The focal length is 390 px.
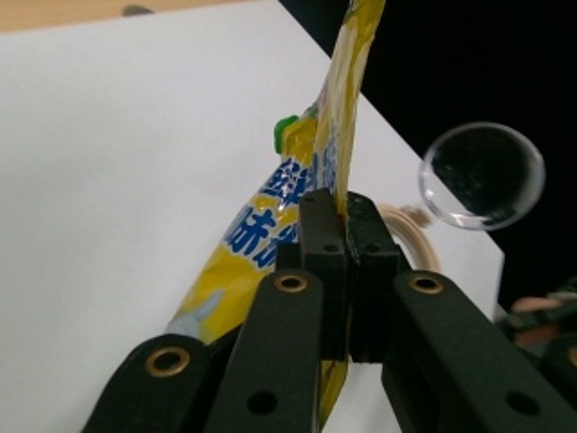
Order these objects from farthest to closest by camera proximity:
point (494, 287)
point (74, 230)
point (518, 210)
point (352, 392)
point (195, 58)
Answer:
point (494, 287) > point (195, 58) > point (352, 392) > point (518, 210) > point (74, 230)

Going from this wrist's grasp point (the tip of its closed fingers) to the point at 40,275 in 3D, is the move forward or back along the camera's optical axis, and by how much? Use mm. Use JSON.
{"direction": "forward", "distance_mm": 110}

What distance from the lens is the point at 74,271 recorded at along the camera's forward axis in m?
0.232

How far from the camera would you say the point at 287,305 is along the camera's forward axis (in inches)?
2.72

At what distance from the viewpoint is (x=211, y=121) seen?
14.22 inches

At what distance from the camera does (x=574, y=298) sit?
0.217 m

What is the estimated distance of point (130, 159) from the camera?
0.291m

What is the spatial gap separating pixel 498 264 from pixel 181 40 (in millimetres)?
501

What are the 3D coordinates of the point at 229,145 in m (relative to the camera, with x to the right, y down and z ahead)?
(-0.054, -0.065, 0.360)

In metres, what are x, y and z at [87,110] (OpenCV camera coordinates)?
(-0.149, -0.078, 0.290)

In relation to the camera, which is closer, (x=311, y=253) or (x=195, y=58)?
(x=311, y=253)

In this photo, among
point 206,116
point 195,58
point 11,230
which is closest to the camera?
point 11,230

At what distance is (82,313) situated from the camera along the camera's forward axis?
0.224 m

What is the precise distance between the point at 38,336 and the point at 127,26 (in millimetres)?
282

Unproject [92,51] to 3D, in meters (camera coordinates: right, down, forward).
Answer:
(-0.160, -0.135, 0.321)

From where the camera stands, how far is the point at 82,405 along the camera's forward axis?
204mm

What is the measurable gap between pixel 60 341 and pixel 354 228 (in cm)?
19.4

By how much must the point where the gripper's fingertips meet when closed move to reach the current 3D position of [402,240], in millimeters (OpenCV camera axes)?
(77, 17, 191)

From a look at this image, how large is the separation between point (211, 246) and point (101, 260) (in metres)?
0.078

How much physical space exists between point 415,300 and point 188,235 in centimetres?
23.9

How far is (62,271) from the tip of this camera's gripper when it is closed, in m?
0.187

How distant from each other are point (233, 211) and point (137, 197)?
0.251 feet

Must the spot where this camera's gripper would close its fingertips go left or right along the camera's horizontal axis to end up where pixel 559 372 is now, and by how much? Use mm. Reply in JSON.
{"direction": "right", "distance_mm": 28}

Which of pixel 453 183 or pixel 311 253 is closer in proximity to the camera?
pixel 311 253

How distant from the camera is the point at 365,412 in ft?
0.997

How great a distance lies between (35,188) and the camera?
0.242 m

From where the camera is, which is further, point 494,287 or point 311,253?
point 494,287
